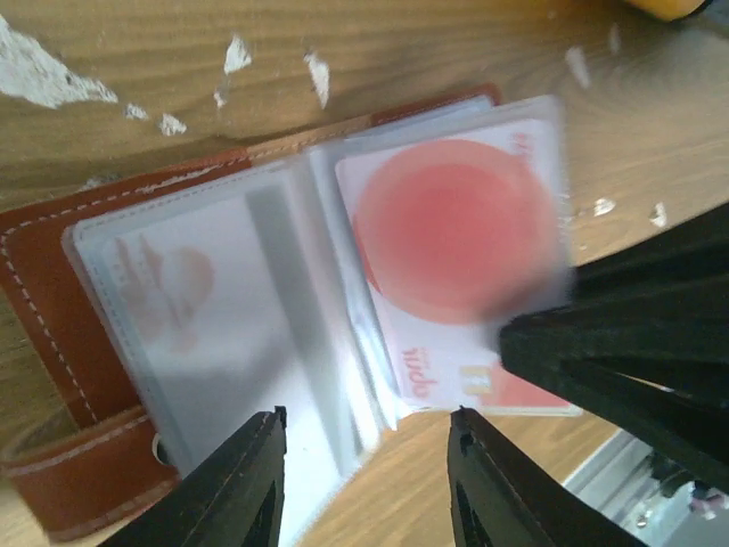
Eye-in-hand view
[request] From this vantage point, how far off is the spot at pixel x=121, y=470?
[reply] ~3.8 inches
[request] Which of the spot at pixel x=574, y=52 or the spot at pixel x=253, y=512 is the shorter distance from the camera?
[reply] the spot at pixel x=253, y=512
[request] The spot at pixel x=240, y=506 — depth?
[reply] ~2.8 inches
